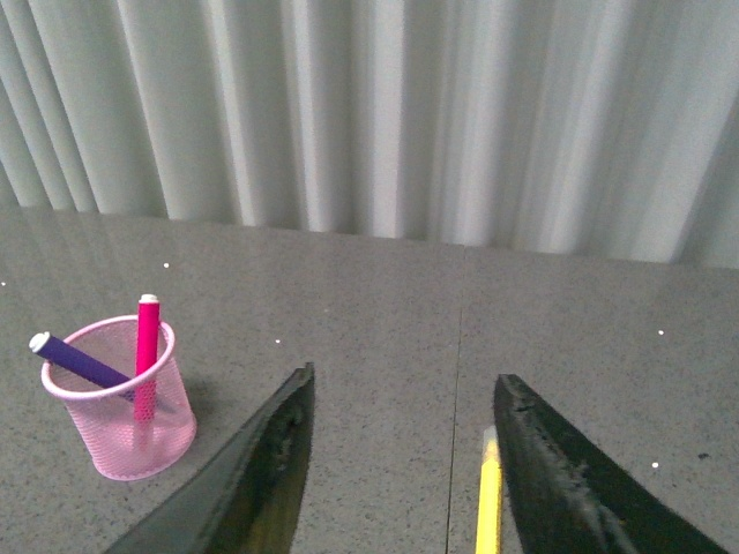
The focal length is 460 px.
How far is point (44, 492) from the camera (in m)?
0.328
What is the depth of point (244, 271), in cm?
60.2
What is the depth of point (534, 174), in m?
0.635
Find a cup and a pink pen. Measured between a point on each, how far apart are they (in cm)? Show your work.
Cup: pixel (129, 447), depth ≈ 32.0 cm
Pink pen: pixel (144, 401), depth ≈ 30.8 cm
Difference in the image plane ≈ 4.0 cm
Depth difference = 32.0 − 30.8 = 1.2 cm
Distance = √(difference in the image plane² + depth difference²) = √(4.0² + 1.2²) = 4.2 cm
